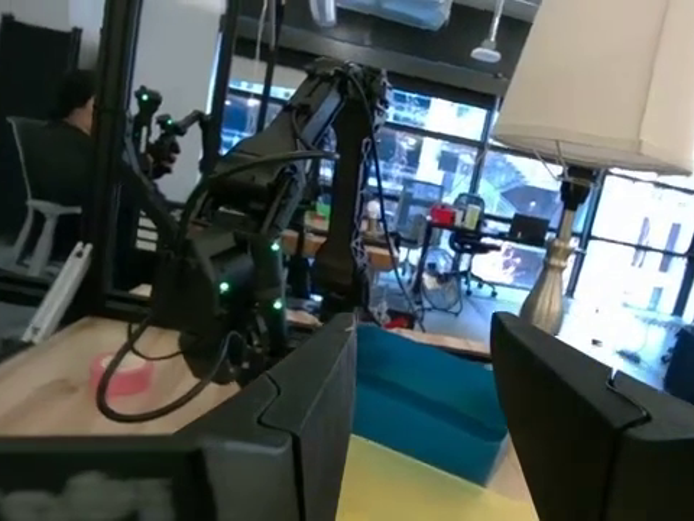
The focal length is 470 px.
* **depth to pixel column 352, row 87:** 544 millimetres.
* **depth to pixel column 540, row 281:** 628 millimetres.
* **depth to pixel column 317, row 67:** 533 millimetres.
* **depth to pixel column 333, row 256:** 688 millimetres.
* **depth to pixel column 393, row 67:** 4280 millimetres.
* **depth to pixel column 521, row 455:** 94 millimetres.
